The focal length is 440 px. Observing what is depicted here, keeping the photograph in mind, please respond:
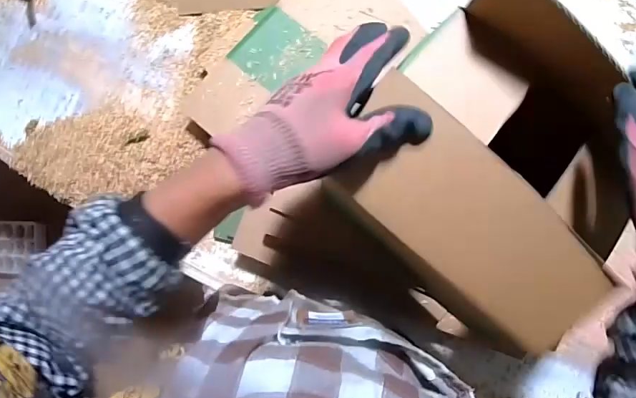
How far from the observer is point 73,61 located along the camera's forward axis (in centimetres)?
60.3

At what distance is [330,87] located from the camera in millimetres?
286

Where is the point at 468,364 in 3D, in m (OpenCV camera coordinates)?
(0.217, 0.241, 0.580)

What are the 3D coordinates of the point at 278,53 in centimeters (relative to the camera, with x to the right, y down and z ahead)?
(-5.3, -18.6, 53.9)

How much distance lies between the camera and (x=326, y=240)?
51.8cm

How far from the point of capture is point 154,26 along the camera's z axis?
0.61 m

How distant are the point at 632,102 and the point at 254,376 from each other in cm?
28.9

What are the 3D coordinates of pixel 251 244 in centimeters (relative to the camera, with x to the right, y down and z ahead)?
(-8.3, 5.7, 54.2)

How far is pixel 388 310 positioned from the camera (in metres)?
0.54

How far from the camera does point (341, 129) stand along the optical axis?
0.28m

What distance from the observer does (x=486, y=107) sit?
0.32 meters

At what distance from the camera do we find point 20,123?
23.56 inches

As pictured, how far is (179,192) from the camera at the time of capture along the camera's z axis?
275 mm
